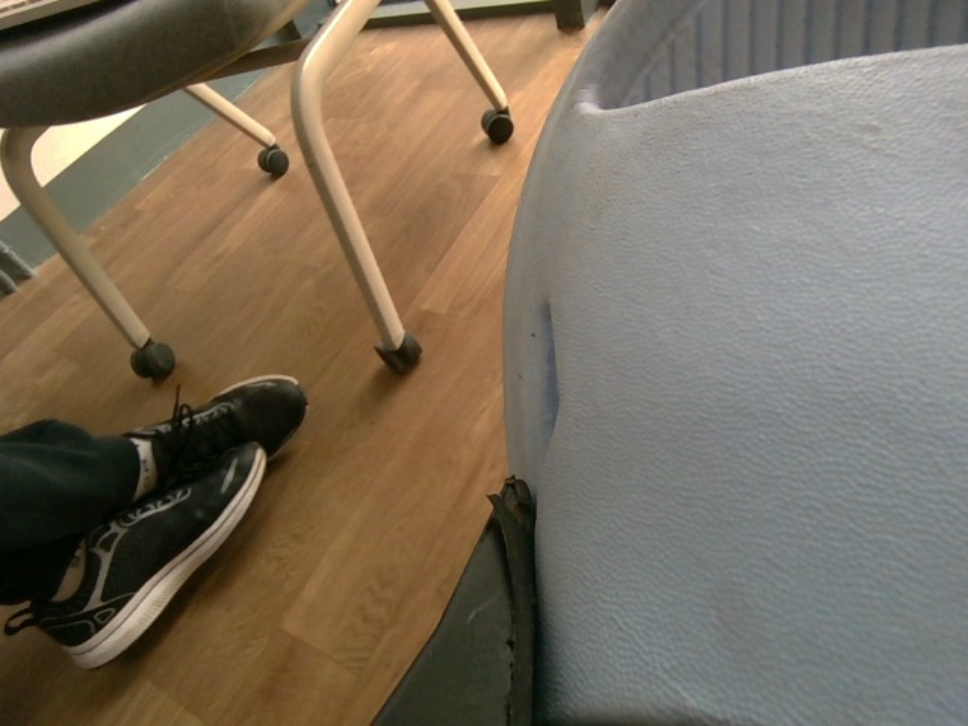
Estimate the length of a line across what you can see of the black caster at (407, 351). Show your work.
Actual size: about 4.5 cm
Edges: (386, 362), (420, 345)
Apparent size = sqrt((420 - 386)^2 + (362 - 345)^2) = 38 px
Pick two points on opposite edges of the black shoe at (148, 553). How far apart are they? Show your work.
Actual size: about 9.6 cm
Edges: (112, 520), (181, 585)
Apparent size = sqrt((181 - 112)^2 + (585 - 520)^2) = 95 px
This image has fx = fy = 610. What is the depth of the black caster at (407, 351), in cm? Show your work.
Distance = focal length * actual size / apparent size = 610 * 4.5 / 38 = 72.2 cm
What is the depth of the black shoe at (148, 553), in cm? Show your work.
Distance = focal length * actual size / apparent size = 610 * 9.6 / 95 = 61.6 cm
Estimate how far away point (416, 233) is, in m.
0.912
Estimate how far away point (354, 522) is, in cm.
65.8
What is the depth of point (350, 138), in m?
1.145
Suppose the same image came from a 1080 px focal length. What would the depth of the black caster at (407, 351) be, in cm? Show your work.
Distance = focal length * actual size / apparent size = 1080 * 4.5 / 38 = 127.9 cm
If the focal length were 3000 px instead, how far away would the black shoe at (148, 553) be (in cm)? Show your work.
Distance = focal length * actual size / apparent size = 3000 * 9.6 / 95 = 303.2 cm
